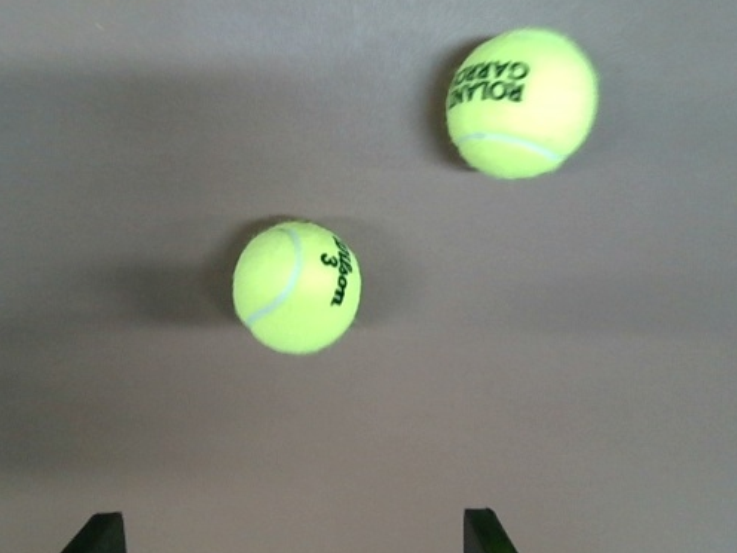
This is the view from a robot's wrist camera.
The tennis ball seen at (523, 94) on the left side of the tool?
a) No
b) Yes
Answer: a)
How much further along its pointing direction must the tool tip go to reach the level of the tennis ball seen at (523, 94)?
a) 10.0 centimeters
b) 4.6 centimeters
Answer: a)
